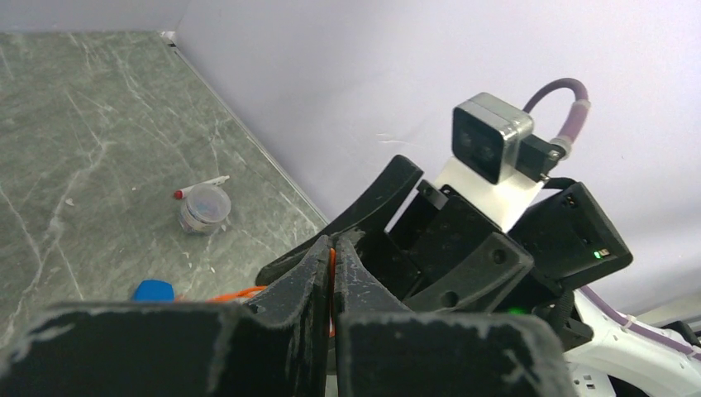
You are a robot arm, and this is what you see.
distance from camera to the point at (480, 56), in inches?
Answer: 21.8 inches.
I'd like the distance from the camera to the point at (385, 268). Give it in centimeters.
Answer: 23.1 centimeters.
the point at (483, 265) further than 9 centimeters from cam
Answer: Yes.
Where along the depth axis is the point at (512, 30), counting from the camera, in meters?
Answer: 0.524 meters.
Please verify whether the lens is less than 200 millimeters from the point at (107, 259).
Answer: No.
